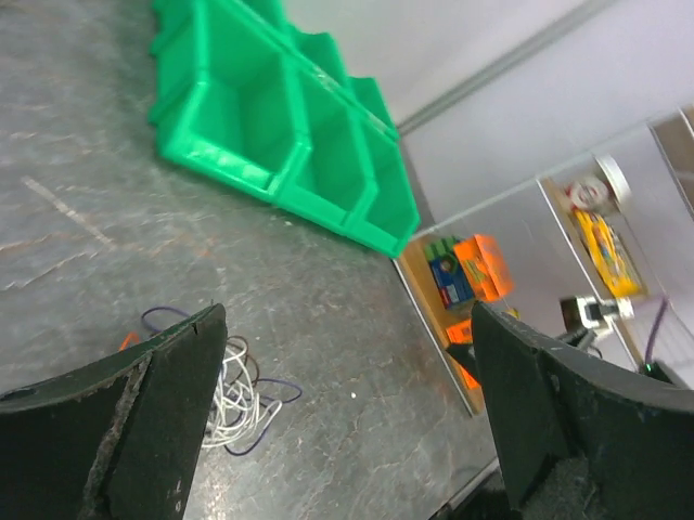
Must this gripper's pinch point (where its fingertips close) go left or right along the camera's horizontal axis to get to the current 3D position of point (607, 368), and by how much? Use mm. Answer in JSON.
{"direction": "right", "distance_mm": 57}

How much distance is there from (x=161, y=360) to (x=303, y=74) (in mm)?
472

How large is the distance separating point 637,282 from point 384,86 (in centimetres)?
60.7

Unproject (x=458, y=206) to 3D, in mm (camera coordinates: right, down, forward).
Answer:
(226, -119, 922)

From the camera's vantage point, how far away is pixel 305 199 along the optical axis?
45.9 centimetres

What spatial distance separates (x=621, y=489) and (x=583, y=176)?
604 mm

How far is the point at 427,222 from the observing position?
0.90 metres

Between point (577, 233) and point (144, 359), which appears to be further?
point (577, 233)

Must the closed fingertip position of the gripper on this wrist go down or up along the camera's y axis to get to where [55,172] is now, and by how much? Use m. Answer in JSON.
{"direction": "up", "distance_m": 0.081}

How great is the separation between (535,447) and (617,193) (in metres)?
0.57

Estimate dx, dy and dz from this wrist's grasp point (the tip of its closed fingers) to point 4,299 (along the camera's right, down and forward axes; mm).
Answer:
(-195, 2, 89)

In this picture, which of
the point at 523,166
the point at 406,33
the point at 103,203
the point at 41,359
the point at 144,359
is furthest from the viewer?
the point at 523,166

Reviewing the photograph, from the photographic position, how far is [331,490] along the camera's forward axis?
0.38 metres

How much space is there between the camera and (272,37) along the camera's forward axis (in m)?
0.46

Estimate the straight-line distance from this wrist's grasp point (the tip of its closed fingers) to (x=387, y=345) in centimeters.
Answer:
41.8

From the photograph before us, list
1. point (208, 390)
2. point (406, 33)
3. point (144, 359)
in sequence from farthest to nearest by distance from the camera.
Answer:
point (406, 33) → point (208, 390) → point (144, 359)

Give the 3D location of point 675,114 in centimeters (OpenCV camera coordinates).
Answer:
(38.3, -17.5, 50.1)

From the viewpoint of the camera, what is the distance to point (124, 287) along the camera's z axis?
0.30 m

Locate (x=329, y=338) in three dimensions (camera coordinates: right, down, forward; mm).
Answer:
(-27, 84, 461)

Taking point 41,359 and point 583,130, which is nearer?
point 41,359

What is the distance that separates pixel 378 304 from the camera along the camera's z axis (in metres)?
0.58

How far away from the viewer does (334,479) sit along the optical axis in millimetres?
383

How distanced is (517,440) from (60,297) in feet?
0.90

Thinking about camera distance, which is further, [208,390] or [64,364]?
[64,364]

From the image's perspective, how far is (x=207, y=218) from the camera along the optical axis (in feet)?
1.28

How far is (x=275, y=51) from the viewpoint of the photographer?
0.47 meters
